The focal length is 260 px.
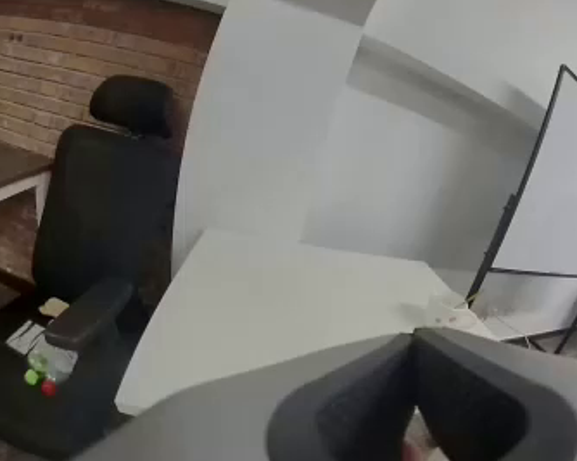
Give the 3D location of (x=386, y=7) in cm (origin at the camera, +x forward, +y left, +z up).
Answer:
(60.2, -23.7, 68.7)

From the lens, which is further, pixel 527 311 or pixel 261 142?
pixel 527 311

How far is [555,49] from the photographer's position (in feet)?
1.83

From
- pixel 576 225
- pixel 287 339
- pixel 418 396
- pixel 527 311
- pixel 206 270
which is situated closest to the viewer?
pixel 418 396

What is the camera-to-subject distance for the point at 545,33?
0.54 metres

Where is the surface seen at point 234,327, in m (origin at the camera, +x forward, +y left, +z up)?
(0.491, 0.104, -0.173)

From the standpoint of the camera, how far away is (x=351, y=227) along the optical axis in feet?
3.42

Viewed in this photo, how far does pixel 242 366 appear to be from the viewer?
1.360 ft

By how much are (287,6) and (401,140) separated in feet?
2.02

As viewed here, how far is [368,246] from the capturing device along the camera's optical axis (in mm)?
1077

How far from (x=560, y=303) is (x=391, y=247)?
1.72 metres

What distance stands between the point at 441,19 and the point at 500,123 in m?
0.57

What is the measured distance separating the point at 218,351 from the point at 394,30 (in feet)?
3.06

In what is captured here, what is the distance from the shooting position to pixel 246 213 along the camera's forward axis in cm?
84.5

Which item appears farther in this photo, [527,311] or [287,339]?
[527,311]

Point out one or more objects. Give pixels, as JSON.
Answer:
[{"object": "black office chair", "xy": [94, 273]}]

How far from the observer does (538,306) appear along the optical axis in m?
1.26

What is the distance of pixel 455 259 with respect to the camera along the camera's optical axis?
1.11m
